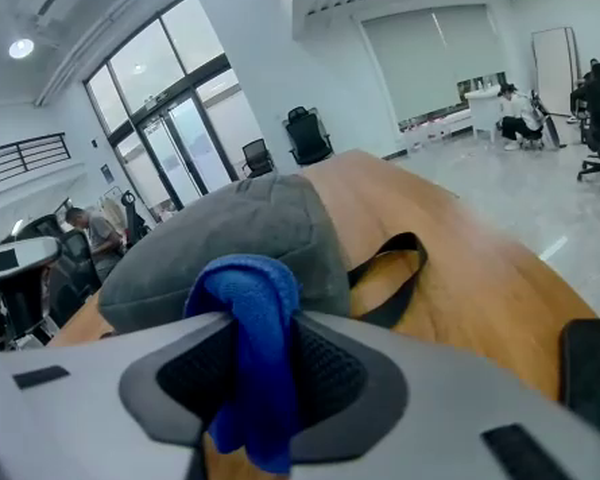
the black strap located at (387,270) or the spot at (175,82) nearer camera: black strap located at (387,270)
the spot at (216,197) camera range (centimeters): 22
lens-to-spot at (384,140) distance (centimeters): 341
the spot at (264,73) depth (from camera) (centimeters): 278
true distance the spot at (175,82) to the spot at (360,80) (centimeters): 359
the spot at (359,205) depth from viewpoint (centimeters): 42
